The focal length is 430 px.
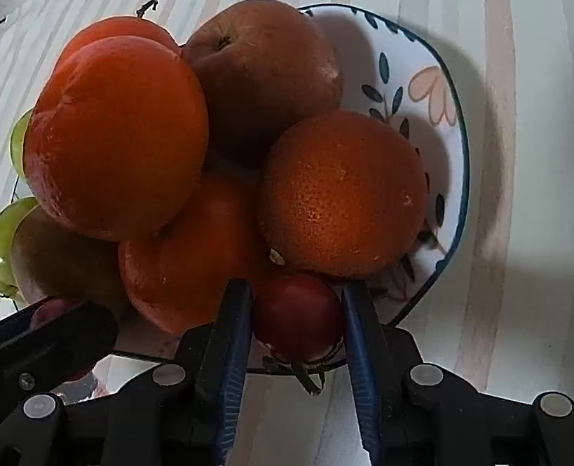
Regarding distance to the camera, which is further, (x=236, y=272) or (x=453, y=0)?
(x=453, y=0)

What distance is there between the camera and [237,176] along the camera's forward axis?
0.15m

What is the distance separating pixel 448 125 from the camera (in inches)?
5.53

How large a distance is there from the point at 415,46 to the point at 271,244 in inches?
3.73

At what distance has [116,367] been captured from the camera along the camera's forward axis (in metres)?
0.21

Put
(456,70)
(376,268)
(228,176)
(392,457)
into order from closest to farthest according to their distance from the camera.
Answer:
(392,457), (376,268), (228,176), (456,70)

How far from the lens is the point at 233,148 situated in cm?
14.6

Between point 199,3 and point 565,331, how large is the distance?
11.35 inches

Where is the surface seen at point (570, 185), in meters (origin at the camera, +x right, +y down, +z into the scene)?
(0.109, -0.015, 0.140)

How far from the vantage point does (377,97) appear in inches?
6.83

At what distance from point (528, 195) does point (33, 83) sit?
1.391ft

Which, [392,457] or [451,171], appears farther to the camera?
[451,171]

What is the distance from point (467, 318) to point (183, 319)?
101 mm

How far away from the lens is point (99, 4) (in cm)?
33.9

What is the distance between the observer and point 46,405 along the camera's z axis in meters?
0.07

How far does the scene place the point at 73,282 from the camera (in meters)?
0.16

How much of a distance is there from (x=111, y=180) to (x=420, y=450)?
99mm

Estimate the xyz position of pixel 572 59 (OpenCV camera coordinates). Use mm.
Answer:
(125, -72, 148)

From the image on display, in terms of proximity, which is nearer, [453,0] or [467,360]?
[467,360]

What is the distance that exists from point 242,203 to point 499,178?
9.9cm

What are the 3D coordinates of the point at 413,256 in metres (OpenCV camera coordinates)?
(0.042, 0.008, 0.141)

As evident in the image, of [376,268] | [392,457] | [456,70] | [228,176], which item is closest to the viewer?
[392,457]

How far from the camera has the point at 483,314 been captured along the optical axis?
0.15 m
